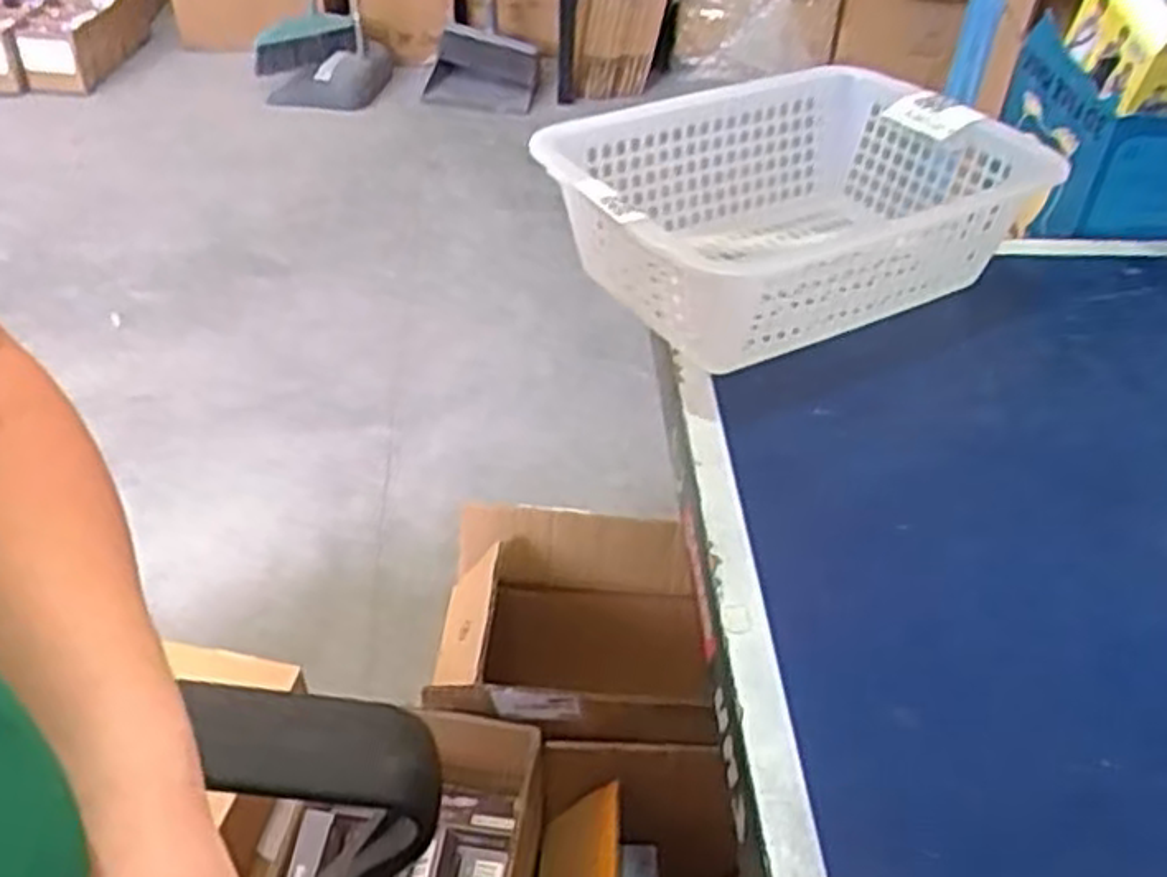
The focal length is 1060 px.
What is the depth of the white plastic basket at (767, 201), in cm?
63.2
